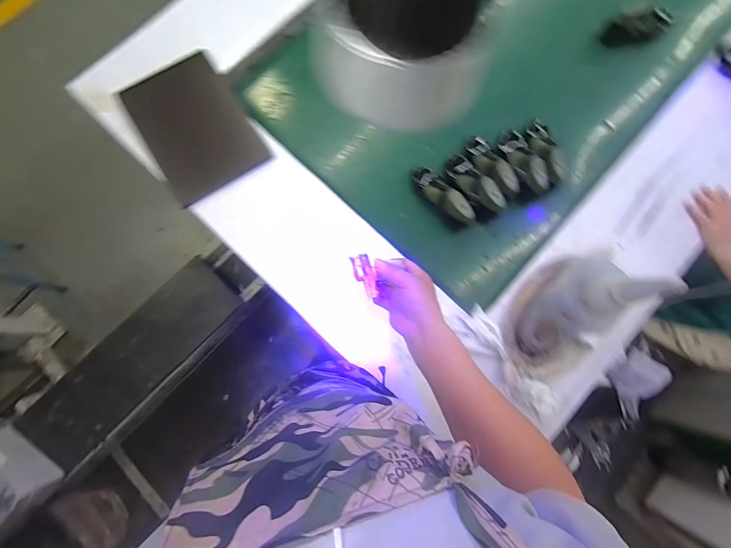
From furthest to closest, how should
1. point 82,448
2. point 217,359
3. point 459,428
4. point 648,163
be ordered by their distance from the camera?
point 217,359 > point 82,448 > point 648,163 > point 459,428

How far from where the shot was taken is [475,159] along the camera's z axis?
2.512 ft

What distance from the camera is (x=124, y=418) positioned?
3.629ft

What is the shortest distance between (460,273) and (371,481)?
0.618 m

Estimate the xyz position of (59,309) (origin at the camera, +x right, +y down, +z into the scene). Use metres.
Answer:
(-1.387, 0.160, 1.459)

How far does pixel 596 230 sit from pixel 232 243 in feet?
2.698

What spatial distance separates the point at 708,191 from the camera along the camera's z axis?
0.725 meters

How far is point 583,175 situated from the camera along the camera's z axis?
81.4cm

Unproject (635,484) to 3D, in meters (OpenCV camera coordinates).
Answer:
(1.045, 0.814, 1.243)

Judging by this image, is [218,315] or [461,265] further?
[218,315]

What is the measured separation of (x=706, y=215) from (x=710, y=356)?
37.5 centimetres

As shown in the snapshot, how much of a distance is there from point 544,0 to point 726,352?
41.25 inches

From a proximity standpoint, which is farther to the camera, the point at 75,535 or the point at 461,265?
the point at 75,535

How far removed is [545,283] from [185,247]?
1512 millimetres

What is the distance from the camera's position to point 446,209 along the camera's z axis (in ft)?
2.422

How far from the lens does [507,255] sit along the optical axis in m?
0.719

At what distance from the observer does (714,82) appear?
2.594ft

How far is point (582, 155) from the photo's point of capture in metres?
0.865

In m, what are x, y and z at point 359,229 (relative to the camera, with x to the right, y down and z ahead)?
(-0.014, -0.099, 0.710)

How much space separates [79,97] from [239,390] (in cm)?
113.1

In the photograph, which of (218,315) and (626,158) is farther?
(218,315)

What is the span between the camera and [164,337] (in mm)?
1153

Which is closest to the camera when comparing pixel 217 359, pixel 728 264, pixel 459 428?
pixel 459 428
